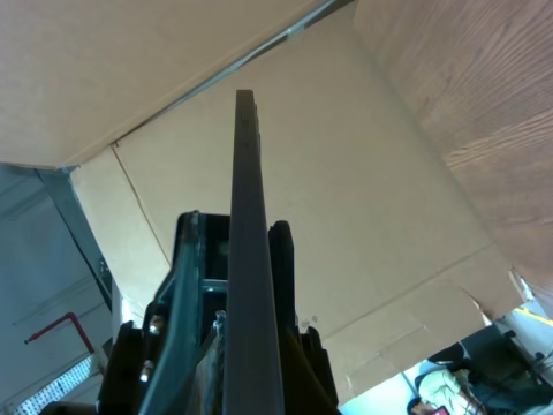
So is the surface at (546, 55) further from the camera than 10 inches, would you say? Yes or no?
Yes
How far does the surface at (400, 288) lie from the point of view of this shot, in inches?
32.7
From this vantage point, how far off is the surface at (527, 366), in inches?
114.4
please estimate depth for the surface at (342, 355)
Use inches.
32.6
The surface at (32, 303) is how far from the camera, in inches?
120.9
Which is the far one, the surface at (439, 201) or the surface at (20, 374)?
surface at (20, 374)
